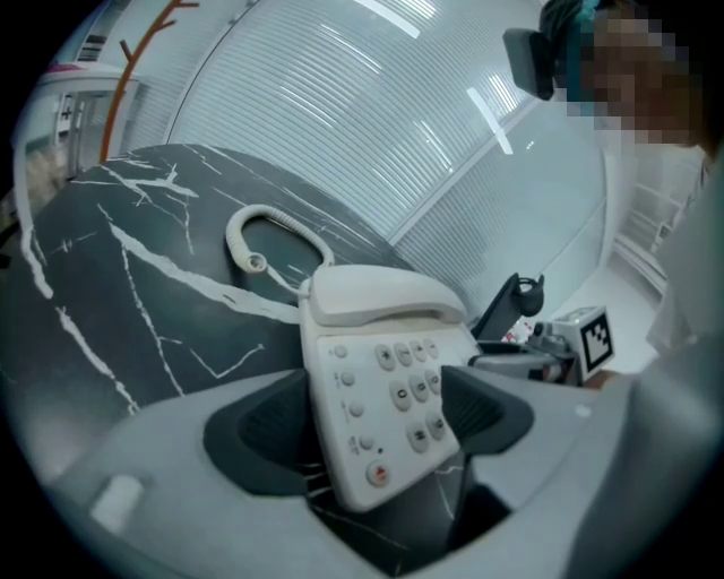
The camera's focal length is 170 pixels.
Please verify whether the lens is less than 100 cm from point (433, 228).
Yes.
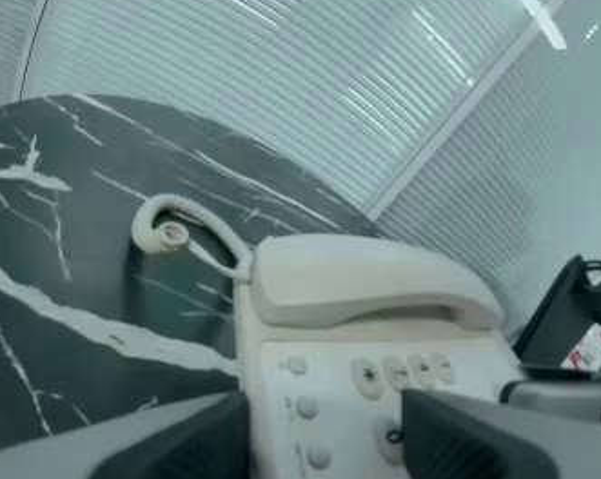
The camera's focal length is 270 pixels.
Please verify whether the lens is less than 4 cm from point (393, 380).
No.
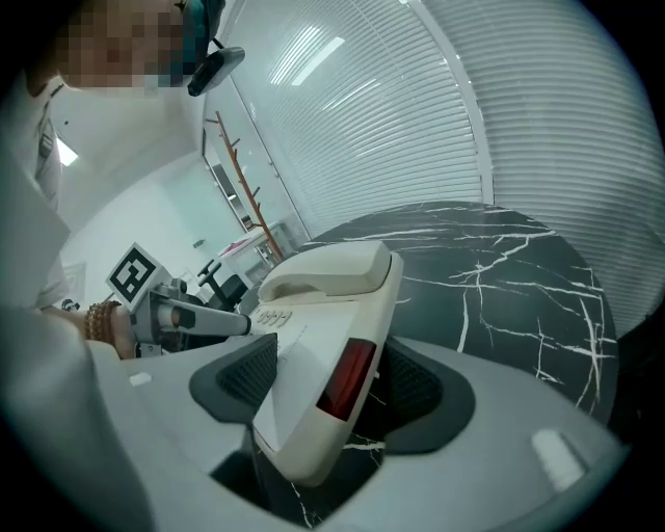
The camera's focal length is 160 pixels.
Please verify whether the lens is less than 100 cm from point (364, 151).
Yes.
